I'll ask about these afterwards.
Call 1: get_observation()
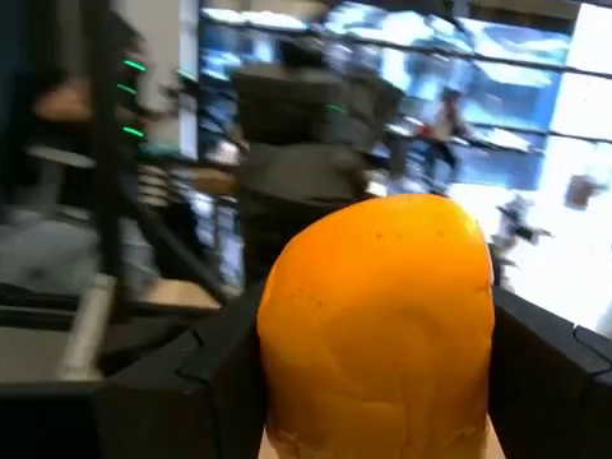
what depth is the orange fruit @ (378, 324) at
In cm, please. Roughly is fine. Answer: 7 centimetres.
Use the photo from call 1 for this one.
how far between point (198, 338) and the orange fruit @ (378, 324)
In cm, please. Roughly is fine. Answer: 3 centimetres.
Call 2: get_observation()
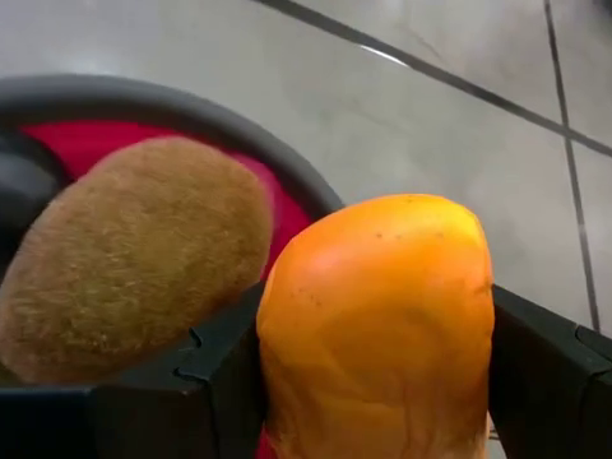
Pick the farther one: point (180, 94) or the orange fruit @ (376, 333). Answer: Point (180, 94).
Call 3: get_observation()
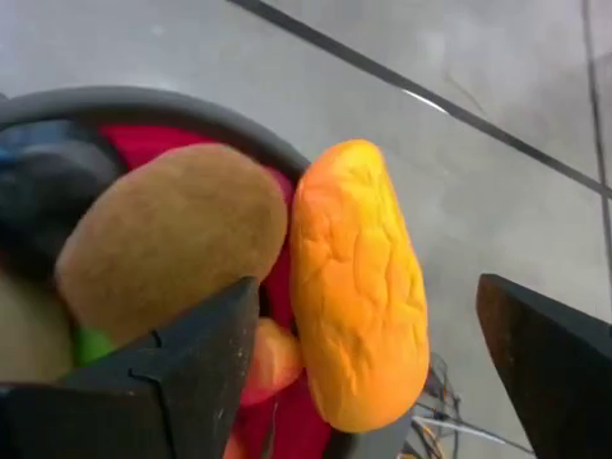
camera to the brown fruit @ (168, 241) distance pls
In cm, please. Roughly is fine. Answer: 12 centimetres.
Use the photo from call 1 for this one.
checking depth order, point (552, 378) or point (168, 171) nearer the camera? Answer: Point (552, 378).
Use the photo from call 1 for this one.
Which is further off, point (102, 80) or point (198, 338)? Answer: Point (102, 80).
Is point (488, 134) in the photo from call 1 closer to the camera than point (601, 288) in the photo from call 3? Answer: No.
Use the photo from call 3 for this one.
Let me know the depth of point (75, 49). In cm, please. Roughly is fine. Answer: 126 centimetres.
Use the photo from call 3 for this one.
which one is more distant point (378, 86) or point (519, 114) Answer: Point (519, 114).
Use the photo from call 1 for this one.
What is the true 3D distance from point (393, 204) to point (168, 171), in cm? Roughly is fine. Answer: 177 centimetres.
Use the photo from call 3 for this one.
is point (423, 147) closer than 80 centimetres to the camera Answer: No.
